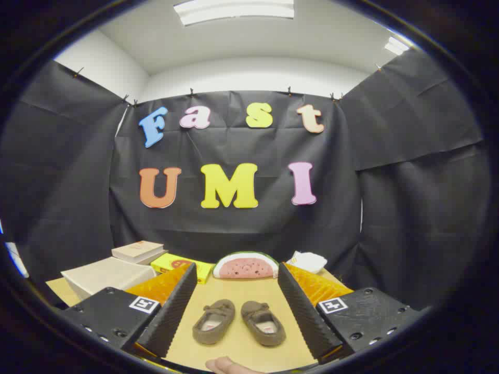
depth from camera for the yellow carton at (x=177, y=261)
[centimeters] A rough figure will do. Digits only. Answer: 69
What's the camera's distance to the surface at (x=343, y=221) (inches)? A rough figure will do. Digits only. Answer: 38
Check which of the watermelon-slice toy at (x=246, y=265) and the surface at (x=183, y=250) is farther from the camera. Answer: surface at (x=183, y=250)
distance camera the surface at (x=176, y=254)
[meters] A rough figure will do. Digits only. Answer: 0.95
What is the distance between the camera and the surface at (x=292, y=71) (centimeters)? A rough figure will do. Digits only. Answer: 126
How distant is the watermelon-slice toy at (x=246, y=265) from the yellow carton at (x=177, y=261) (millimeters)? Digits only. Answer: 342
